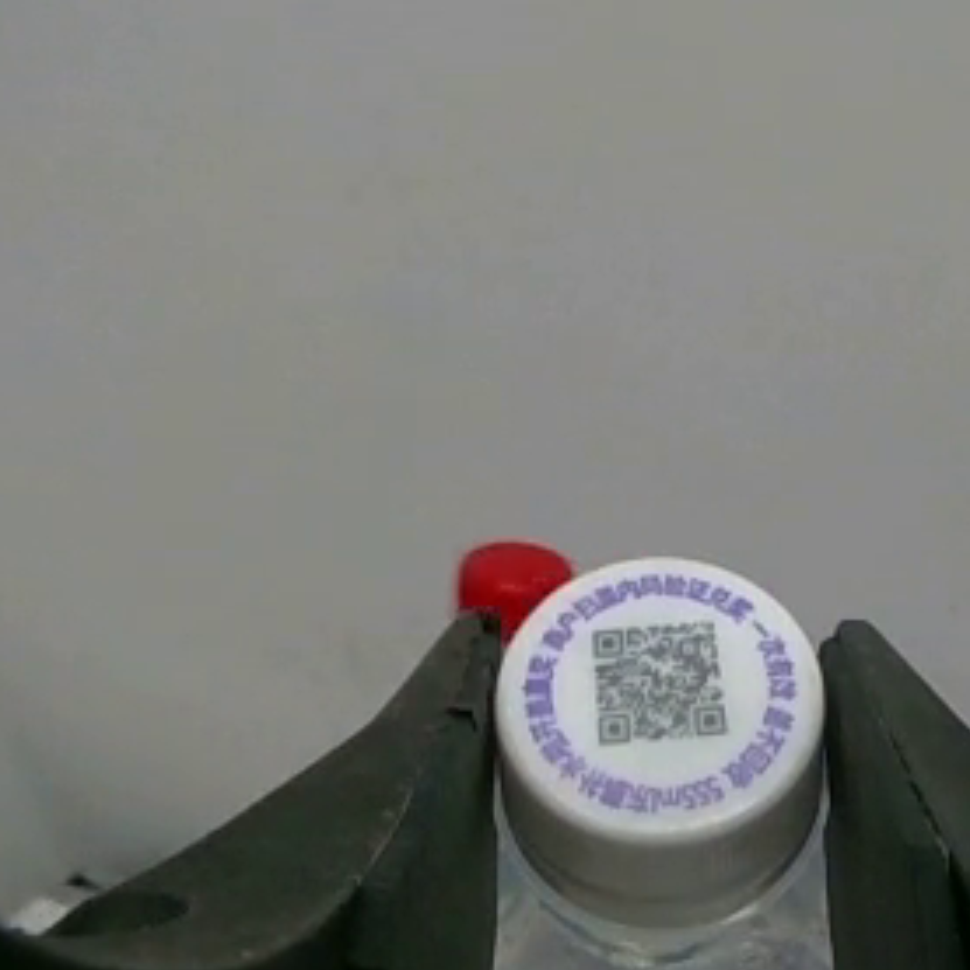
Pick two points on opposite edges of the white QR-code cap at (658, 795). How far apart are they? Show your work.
Real size ≈ 3.4 cm
Edge pixels: (658, 558), (658, 926)
Size in pixels = 926 − 558 = 368 px
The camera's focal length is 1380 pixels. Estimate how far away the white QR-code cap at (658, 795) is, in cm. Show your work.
Distance = focal length × real size ÷ size in pixels = 1380 × 3.4 ÷ 368 = 12.8 cm
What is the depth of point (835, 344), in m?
0.461
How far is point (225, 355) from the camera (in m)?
0.627
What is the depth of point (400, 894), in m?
0.082
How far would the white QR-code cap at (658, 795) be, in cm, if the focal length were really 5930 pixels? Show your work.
Distance = focal length × real size ÷ size in pixels = 5930 × 3.4 ÷ 368 = 54.8 cm
